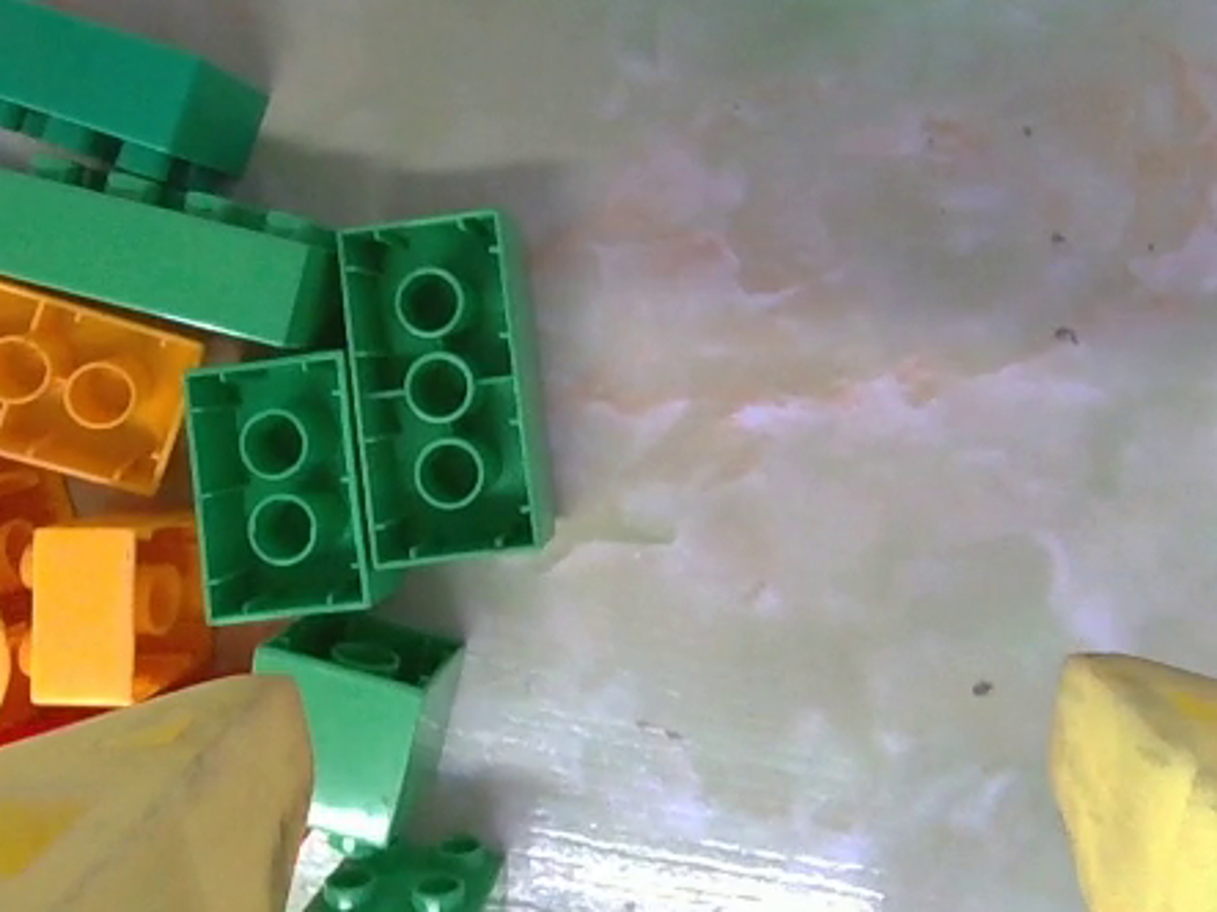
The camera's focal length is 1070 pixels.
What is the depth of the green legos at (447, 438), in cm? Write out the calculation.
Real size ≈ 6.4 cm
Endpoints: (416, 220), (465, 557)
Size in the image = √((465 - 416)² + (557 - 220)²) = 341 px
Depth = focal length × real size / size in the image = 1070 × 6.4 / 341 = 20.1 cm
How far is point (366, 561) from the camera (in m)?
0.195
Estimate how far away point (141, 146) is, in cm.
20.0
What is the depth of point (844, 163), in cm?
21.8
